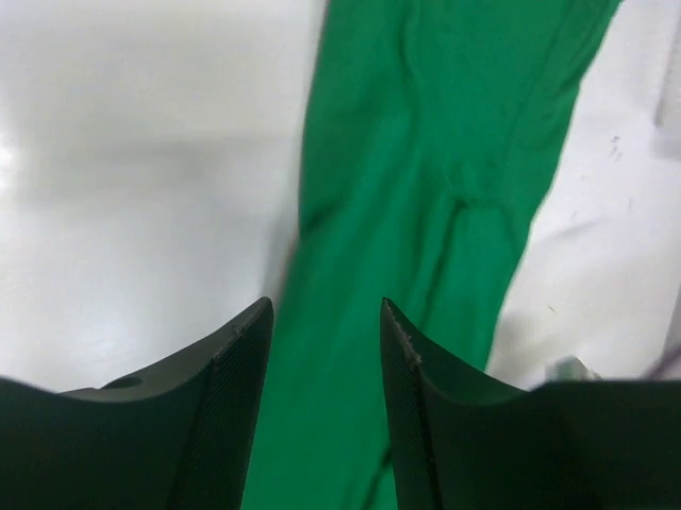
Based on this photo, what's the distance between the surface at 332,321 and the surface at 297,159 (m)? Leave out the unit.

0.098

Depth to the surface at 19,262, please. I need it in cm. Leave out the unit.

16.5

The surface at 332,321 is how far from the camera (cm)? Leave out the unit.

25.4

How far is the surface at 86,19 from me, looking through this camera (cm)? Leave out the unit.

15.7

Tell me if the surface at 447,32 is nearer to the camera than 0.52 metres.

Yes.

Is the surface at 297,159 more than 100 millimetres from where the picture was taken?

Yes.

